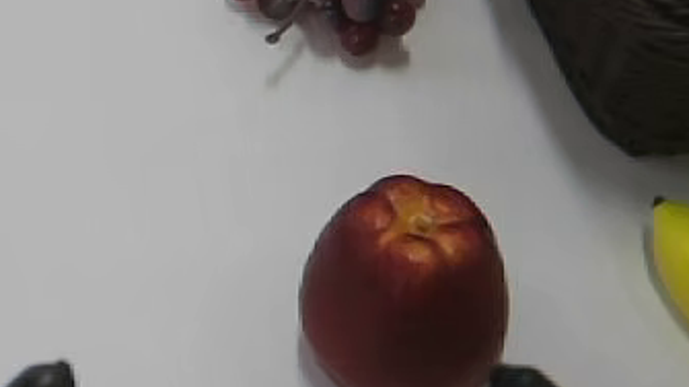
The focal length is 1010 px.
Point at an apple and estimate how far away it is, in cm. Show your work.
Location: (404, 287)
Edge pixels: (301, 296), (506, 296)
Size in the image = 506 - 301 = 205 px
Actual size ≈ 6.8 cm
Distance = focal length × actual size / size in the image = 1010 × 6.8 / 205 = 33.5 cm
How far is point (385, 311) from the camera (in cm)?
31.5
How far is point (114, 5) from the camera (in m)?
0.478
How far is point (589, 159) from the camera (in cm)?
44.6
